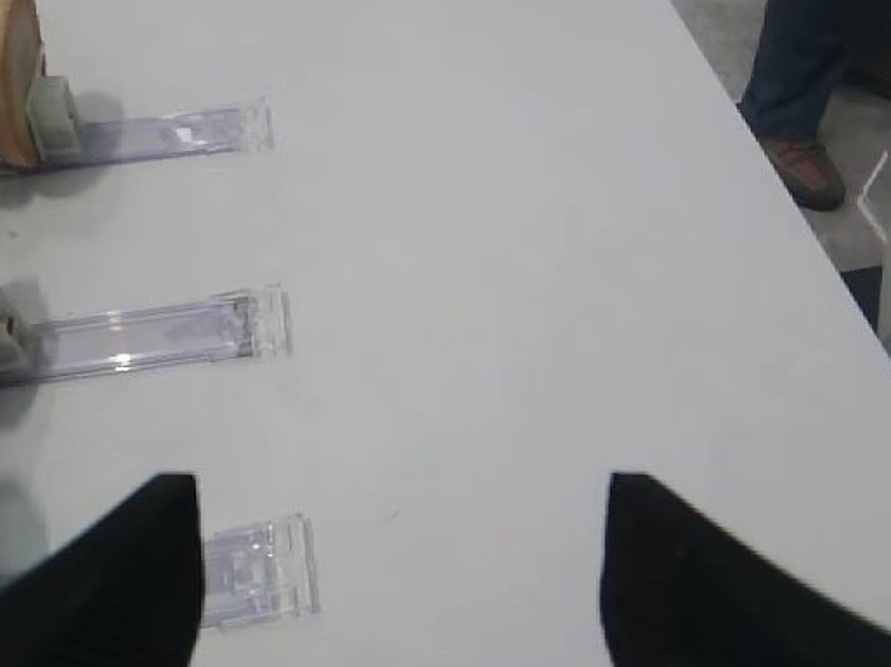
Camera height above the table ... 32.3cm
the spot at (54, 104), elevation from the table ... 4.0cm
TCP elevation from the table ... 20.8cm
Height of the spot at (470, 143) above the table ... 0.0cm
